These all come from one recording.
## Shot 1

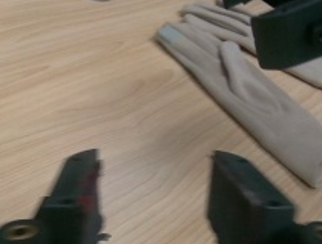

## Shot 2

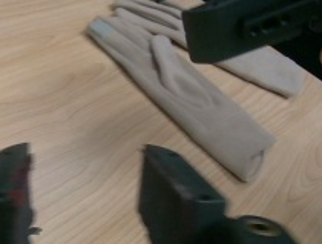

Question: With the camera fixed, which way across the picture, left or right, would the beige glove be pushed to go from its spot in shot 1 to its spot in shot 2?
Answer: Left.

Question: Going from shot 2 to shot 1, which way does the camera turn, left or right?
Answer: Left.

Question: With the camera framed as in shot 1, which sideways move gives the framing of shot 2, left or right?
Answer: Right.

